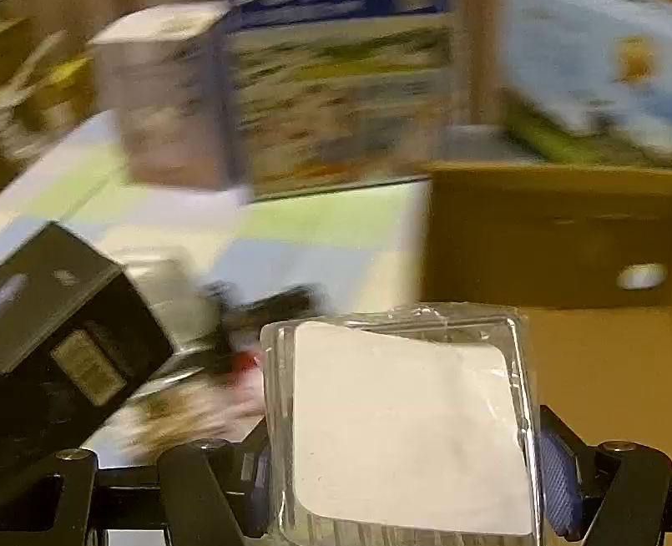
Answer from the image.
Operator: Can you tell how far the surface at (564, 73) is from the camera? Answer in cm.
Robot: Approx. 59.3 centimeters.
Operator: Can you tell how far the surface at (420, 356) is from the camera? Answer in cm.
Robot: Approx. 13.1 centimeters.
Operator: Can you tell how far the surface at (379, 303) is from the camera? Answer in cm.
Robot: Approx. 51.0 centimeters.
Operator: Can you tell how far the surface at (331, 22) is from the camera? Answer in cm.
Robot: Approx. 54.6 centimeters.
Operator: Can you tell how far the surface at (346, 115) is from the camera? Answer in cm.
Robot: Approx. 60.5 centimeters.
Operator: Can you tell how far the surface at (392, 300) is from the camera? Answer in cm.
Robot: Approx. 51.1 centimeters.
